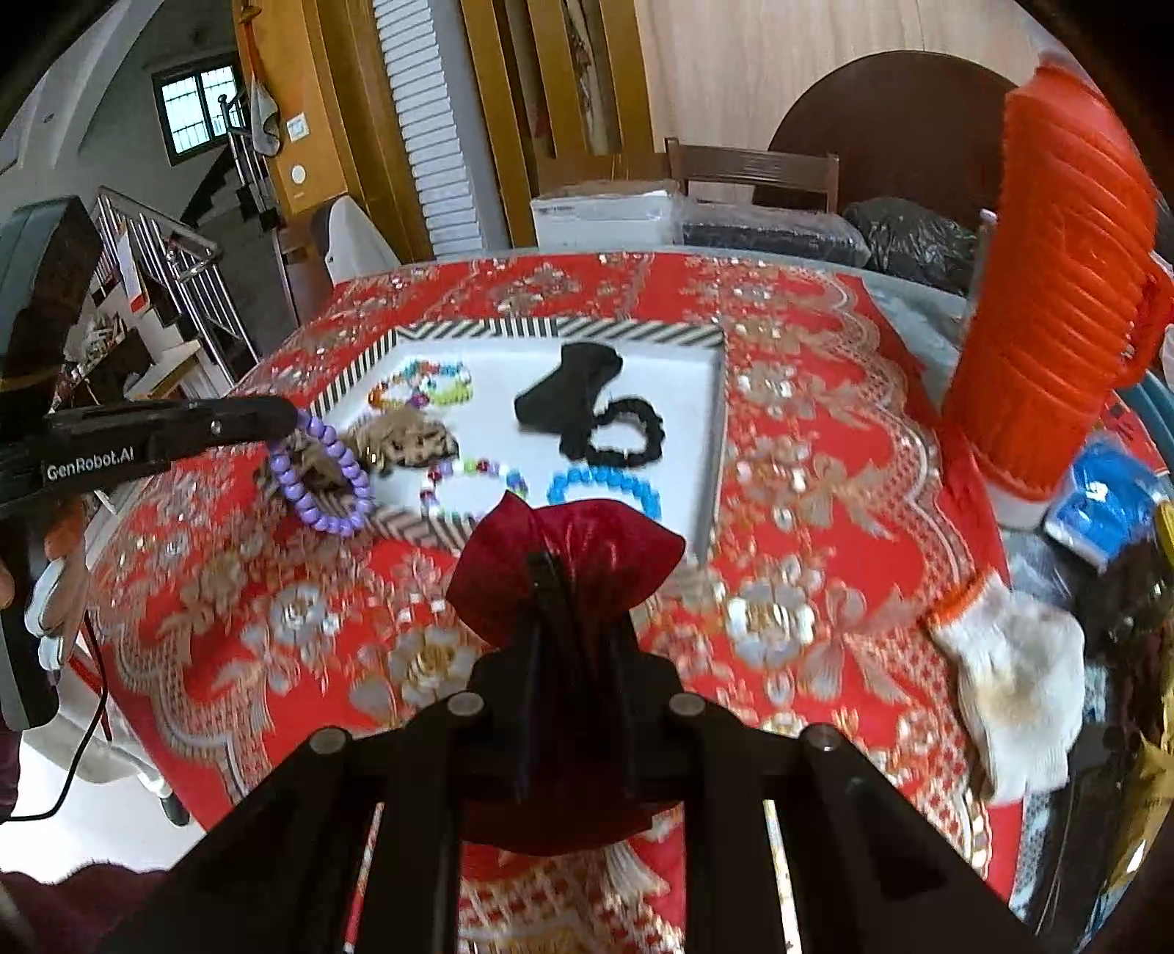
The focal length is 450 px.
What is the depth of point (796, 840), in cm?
5.2
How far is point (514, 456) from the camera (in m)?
0.31
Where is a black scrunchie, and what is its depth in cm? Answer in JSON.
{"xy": [637, 412], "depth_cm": 29.5}
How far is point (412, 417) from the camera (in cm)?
31.3
